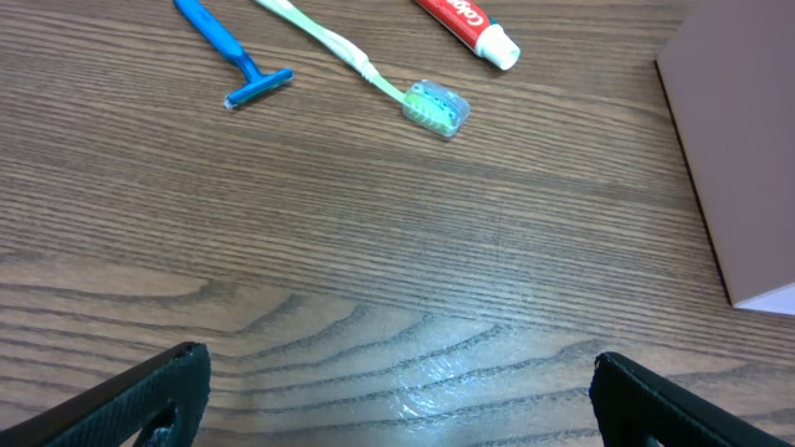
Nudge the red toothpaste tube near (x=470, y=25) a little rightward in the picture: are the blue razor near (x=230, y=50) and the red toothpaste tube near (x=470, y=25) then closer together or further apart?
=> Further apart
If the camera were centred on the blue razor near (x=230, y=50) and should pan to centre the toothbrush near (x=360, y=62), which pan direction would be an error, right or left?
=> Left
